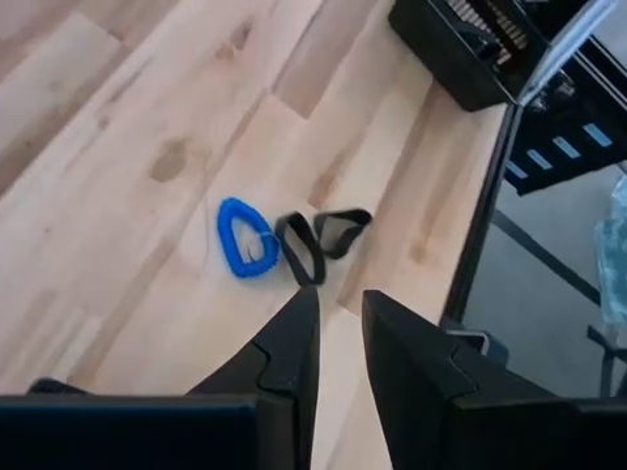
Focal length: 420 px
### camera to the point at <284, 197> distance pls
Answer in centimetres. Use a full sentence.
Relative to the camera, the point at <284, 197> sits at a depth of 32 centimetres.

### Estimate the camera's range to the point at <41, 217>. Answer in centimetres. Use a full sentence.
The point at <41, 217> sits 25 centimetres from the camera.

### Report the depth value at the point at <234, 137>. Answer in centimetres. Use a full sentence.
The estimated depth of the point at <234, 137> from the camera is 32 centimetres.

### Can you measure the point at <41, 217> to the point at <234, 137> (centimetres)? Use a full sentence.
As the crow flies, the point at <41, 217> to the point at <234, 137> is 14 centimetres.

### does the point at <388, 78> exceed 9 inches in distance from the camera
Yes.

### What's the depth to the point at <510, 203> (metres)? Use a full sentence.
From the lens, the point at <510, 203> is about 1.75 metres away.

